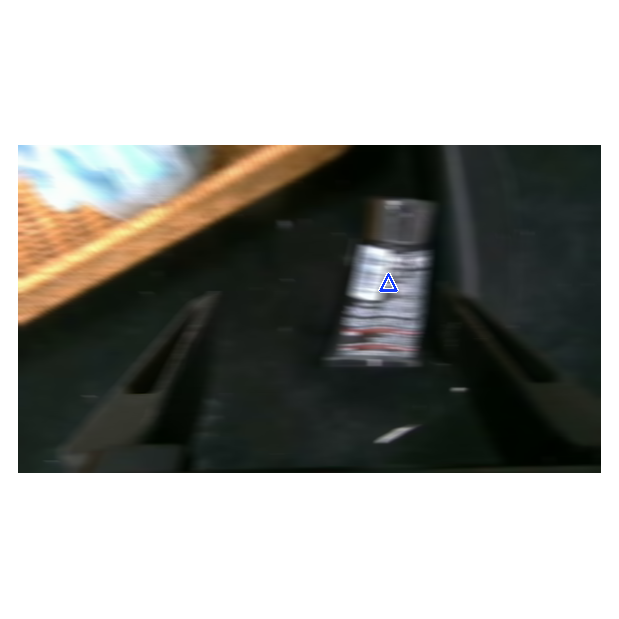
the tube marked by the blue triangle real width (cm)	5.0
